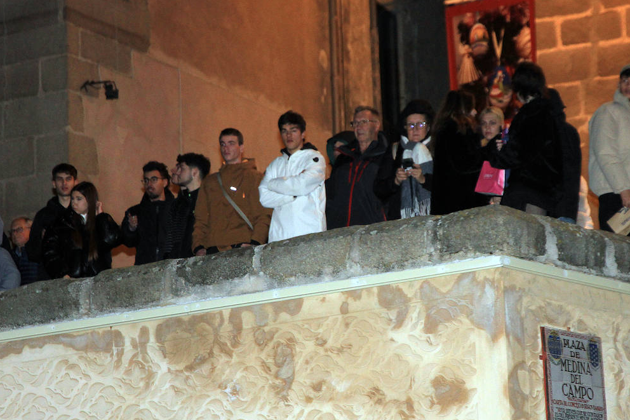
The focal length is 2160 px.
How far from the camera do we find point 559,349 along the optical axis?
7983 millimetres

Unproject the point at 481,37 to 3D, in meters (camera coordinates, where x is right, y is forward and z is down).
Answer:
(1.41, 18.28, -1.47)

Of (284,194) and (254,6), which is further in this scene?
(254,6)

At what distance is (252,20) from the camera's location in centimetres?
2057

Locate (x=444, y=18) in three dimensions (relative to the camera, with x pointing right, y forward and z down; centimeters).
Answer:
(170, 2841, -253)

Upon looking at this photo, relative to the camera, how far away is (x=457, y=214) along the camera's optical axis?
8044 mm

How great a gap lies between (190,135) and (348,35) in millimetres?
5866

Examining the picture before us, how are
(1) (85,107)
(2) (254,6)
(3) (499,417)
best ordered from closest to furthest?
(3) (499,417) → (1) (85,107) → (2) (254,6)

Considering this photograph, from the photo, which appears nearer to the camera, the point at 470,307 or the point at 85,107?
the point at 470,307

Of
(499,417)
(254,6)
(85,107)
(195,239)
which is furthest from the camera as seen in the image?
(254,6)

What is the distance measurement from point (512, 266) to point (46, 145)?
9.08 metres

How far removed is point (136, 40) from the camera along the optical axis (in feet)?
58.0

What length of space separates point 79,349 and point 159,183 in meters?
4.34

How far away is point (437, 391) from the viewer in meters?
7.85

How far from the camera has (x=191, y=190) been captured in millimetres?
12649

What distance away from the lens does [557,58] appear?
1894 cm

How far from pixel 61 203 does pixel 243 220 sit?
1963 millimetres

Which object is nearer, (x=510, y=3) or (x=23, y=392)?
(x=23, y=392)

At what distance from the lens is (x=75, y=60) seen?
16537 millimetres

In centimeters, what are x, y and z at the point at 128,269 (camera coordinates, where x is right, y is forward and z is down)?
(-81, 934, 26)

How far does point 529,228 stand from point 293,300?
1162mm

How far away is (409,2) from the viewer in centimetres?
2730

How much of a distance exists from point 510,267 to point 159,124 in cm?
1034
